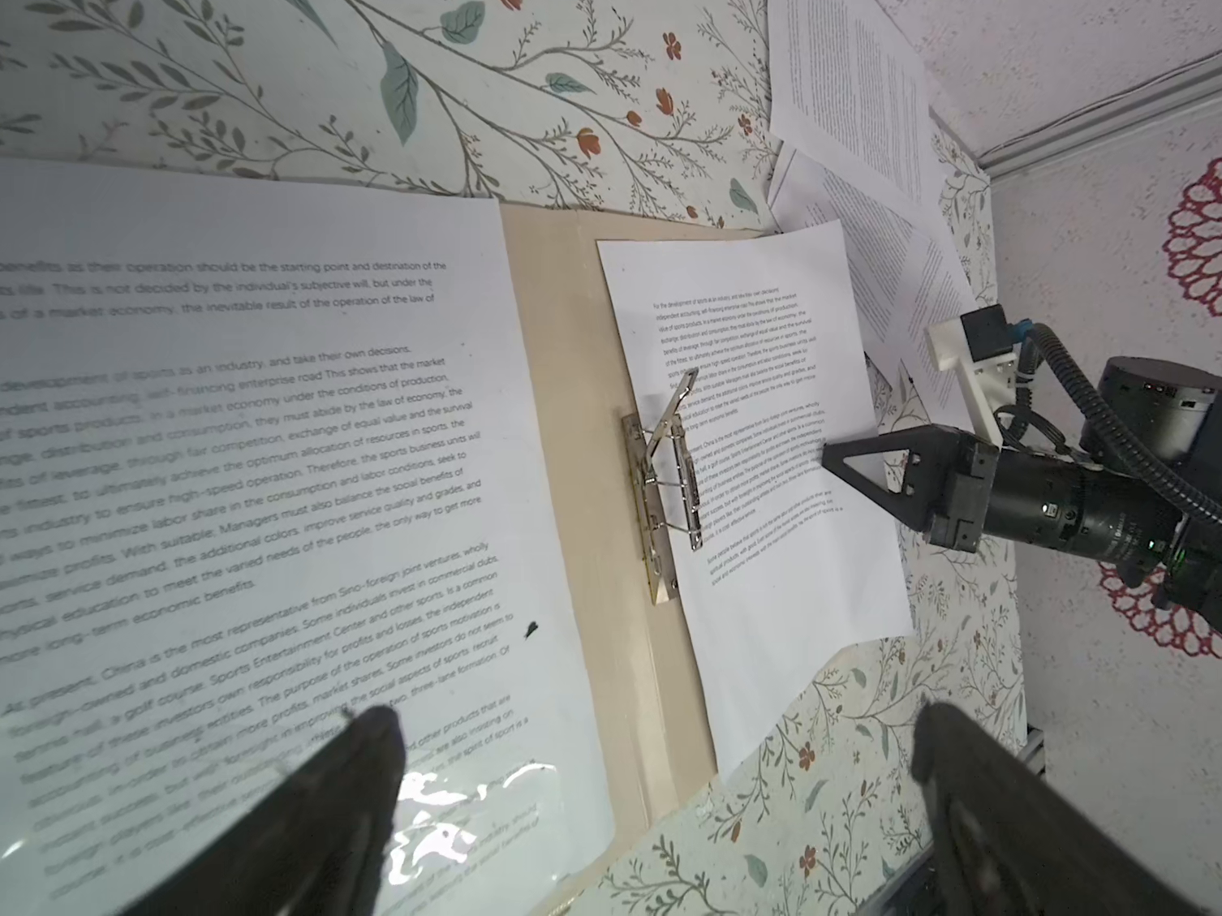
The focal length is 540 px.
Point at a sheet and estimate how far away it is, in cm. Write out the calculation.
Location: (792, 582)
Endpoints: (721, 242), (818, 669)
Span in pixels = √((818 − 721)² + (669 − 242)²) = 438 px
True span ≈ 29.3 cm
Distance from the camera = focal length × true span ÷ span in pixels = 540 × 29.3 ÷ 438 = 36.1 cm
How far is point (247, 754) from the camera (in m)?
0.18
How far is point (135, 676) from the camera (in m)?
0.17
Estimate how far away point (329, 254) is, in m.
0.21
